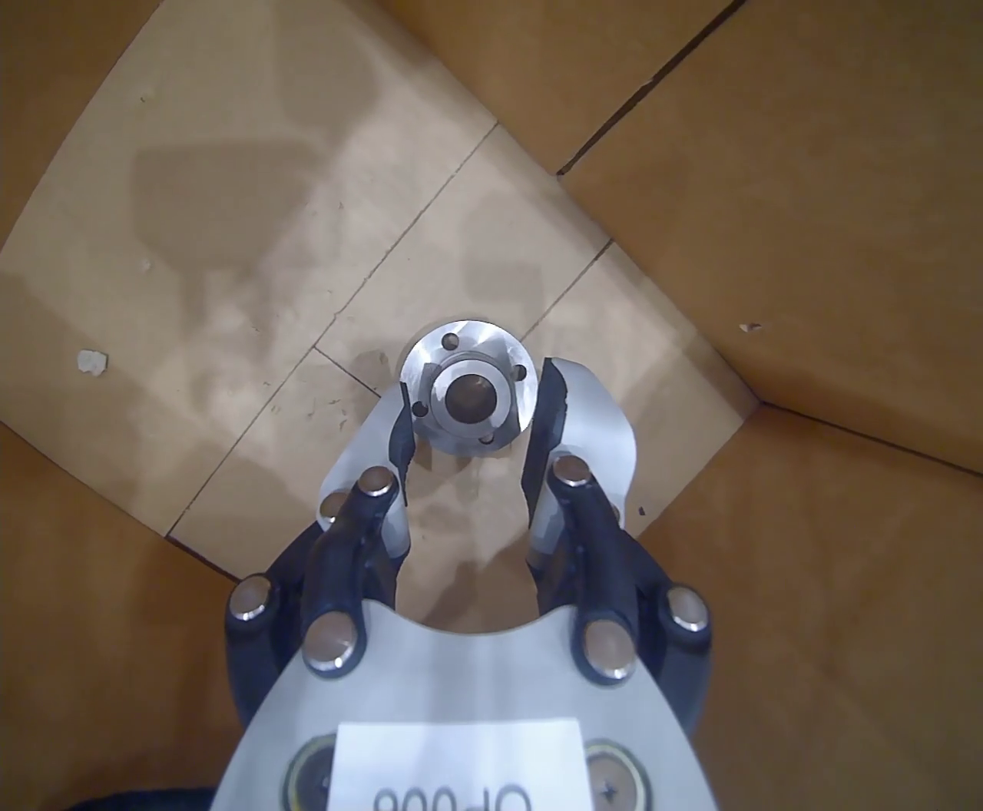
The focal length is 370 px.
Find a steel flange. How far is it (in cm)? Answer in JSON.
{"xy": [470, 396], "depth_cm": 13.9}
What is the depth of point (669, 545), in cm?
16.4
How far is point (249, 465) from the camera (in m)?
0.153
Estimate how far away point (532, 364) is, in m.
0.147
